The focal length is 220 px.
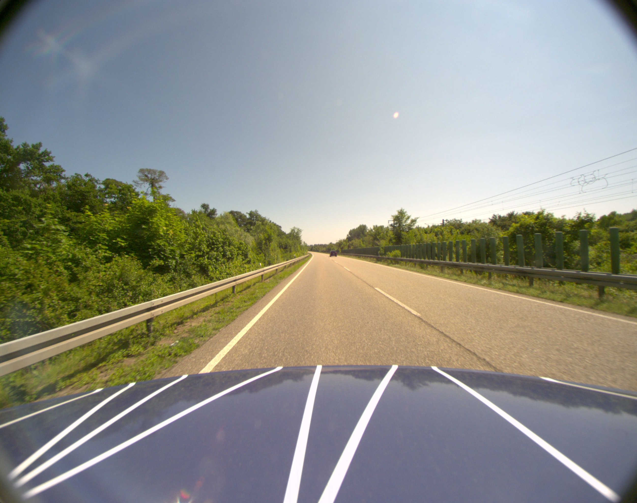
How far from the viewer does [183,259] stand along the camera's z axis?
11182 mm

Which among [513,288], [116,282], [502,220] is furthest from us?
[502,220]

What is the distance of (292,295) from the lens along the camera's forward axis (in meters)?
8.65

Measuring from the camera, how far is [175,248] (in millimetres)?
11003

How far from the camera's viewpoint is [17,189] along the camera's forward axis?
67.8 ft

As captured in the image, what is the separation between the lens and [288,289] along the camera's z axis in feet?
33.4

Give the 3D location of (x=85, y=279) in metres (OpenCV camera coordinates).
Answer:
(-6.20, 0.67, 5.92)

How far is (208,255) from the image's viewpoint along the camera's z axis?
14.5 meters

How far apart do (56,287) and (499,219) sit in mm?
69041

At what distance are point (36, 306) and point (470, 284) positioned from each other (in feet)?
45.3

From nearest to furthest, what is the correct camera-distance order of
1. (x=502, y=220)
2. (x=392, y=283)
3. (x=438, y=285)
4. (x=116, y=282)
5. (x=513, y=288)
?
1. (x=116, y=282)
2. (x=513, y=288)
3. (x=438, y=285)
4. (x=392, y=283)
5. (x=502, y=220)

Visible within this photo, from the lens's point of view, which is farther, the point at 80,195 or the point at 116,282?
the point at 80,195

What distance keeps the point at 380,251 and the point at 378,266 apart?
508cm

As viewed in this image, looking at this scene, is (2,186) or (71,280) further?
(2,186)

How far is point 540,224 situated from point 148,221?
740 inches

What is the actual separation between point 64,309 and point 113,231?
363 centimetres

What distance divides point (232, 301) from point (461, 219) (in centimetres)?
8760

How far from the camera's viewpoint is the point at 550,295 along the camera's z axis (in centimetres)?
729

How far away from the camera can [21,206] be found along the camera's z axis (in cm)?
2002

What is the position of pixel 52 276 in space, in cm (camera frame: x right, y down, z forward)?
(-721, 60, 604)

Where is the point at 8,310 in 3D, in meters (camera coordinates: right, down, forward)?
(-6.24, 1.13, 4.48)

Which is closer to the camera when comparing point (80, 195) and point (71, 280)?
point (71, 280)

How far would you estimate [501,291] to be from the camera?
817 centimetres
